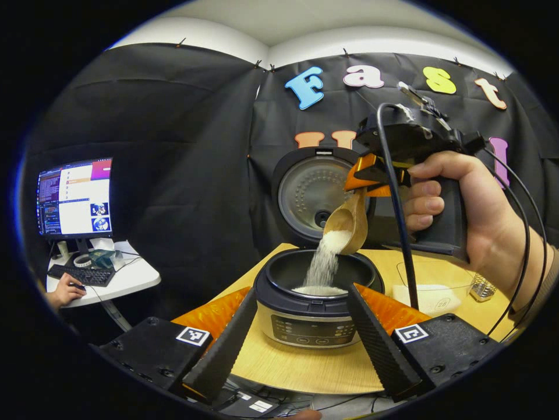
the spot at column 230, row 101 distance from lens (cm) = 84.4
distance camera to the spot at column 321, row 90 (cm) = 77.5
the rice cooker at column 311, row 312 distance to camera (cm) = 18.7
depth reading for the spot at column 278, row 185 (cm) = 36.5
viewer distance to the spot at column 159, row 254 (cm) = 73.7
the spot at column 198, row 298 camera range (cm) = 84.7
